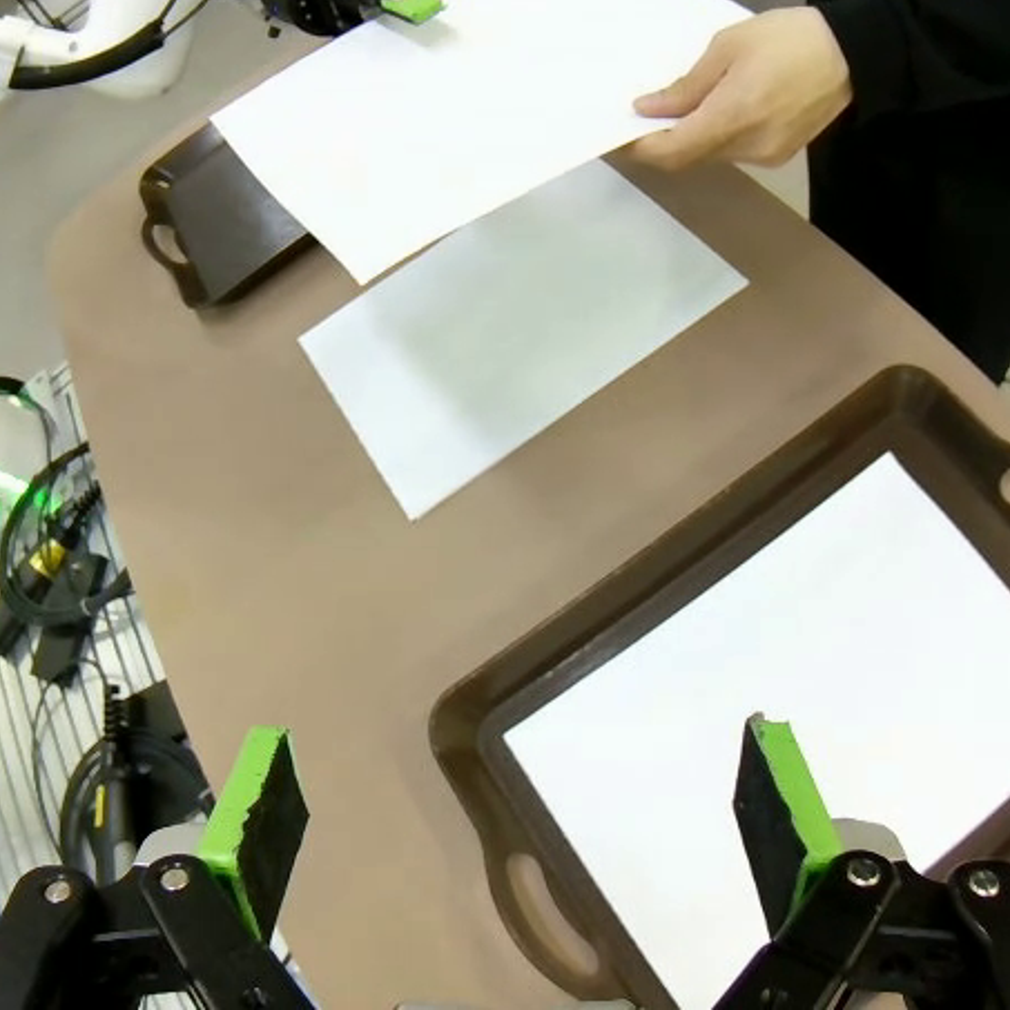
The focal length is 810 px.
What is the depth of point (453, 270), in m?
0.64
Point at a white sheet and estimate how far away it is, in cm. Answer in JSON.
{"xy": [469, 351], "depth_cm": 60.1}
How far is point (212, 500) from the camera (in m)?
0.61
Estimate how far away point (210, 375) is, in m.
0.67
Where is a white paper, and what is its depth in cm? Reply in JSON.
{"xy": [870, 632], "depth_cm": 43.7}
